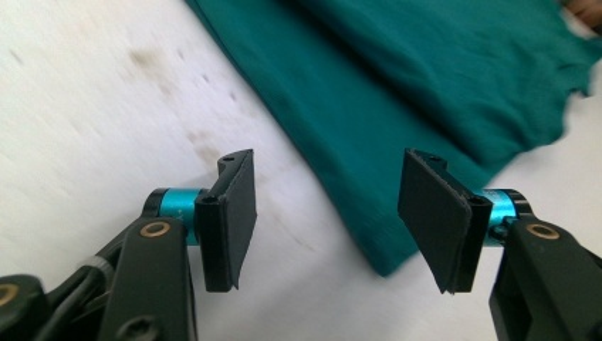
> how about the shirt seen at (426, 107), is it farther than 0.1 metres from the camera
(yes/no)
Yes
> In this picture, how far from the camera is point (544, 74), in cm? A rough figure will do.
25 centimetres
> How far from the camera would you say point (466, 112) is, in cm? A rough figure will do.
18 centimetres
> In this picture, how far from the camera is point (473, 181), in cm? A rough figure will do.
17 centimetres
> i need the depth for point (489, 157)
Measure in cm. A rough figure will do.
18 centimetres
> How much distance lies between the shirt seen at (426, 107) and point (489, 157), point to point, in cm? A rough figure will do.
5 centimetres
